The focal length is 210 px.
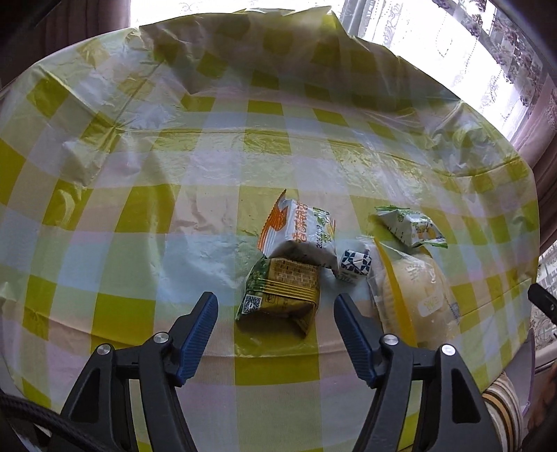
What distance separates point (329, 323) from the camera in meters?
0.14

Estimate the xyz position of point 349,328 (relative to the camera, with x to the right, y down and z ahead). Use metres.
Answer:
(0.034, 0.040, 0.087)

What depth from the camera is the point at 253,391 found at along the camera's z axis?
11.2 centimetres

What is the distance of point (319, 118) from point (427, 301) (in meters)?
0.31

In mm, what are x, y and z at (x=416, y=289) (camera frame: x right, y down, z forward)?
(84, 29, 106)

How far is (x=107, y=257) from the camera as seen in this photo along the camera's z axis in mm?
139

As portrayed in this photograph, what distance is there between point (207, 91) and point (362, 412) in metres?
0.47

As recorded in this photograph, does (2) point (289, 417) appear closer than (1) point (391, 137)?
Yes

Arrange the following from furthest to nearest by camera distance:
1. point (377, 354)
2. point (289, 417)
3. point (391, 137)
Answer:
point (391, 137), point (289, 417), point (377, 354)

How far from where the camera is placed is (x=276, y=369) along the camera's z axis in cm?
12.2

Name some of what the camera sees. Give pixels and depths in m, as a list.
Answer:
- green-yellow snack pack (280, 296): 0.125 m

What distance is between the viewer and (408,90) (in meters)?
0.34

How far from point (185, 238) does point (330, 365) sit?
144mm

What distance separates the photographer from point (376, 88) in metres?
0.35

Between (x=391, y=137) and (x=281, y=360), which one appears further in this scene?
(x=391, y=137)

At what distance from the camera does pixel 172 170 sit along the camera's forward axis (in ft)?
0.64

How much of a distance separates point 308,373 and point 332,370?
0.058ft

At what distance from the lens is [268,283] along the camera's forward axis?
0.13 meters
